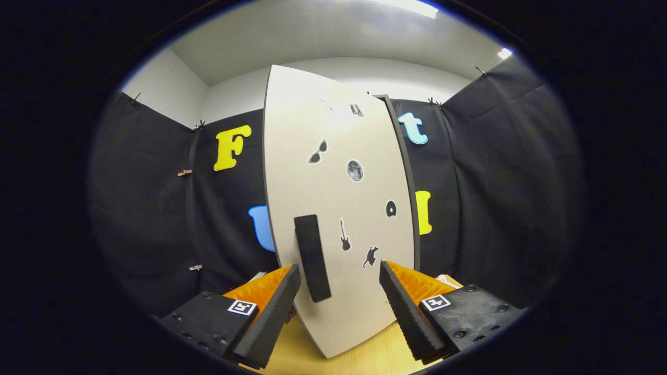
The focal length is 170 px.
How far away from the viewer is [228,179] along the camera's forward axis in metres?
0.778

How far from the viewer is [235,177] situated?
0.783m

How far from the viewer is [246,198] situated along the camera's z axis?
78.1 centimetres

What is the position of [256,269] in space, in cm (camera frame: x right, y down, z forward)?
(-42.4, 44.8, 74.1)

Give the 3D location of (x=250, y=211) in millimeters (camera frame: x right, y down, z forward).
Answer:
(-437, 100, 778)

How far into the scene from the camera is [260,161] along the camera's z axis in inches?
31.52

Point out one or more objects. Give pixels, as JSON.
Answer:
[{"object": "pale yellow wooden tabletop", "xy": [375, 354]}]

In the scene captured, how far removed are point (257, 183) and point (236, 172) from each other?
0.489 feet

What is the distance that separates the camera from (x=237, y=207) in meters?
0.771

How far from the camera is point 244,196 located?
78.0cm

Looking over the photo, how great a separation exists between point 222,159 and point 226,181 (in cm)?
16.1

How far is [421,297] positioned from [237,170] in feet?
3.096

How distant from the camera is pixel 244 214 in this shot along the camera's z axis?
0.772 m

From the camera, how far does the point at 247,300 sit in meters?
0.075
